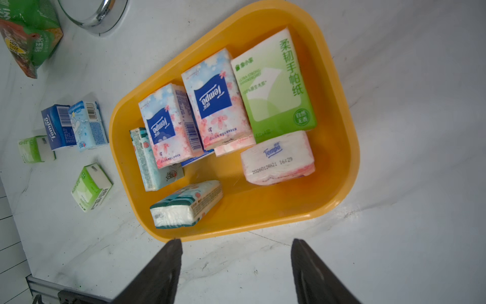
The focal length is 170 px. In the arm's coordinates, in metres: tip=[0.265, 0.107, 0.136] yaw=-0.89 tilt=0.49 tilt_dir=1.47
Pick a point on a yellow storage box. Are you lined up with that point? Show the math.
Yellow storage box: pixel (341, 131)
Spot straight below the gripper: (273, 183)
Offset right in the picture ≈ 0.058 m
Offset up in the picture ≈ 0.061 m
Picture right, in the arm's axes = (cos(yaw), sin(yaw)) = (cos(-0.89), sin(-0.89)) = (0.629, -0.777)
Picture up, in the arm's axes = (-sin(yaw), cos(yaw)) = (0.777, 0.629)
Move = offset right × picture right + offset up × picture up = 0.058 × (0.629, -0.777) + 0.061 × (0.777, 0.629) = (0.084, -0.007) m
Goal = tip + move = (0.265, 0.107) + (0.084, -0.007) = (0.349, 0.100) m
Length of the move = √(0.084² + (-0.007)²) = 0.084 m
Lined up (within 0.02 m)? 0.084 ≥ 0.02, so no
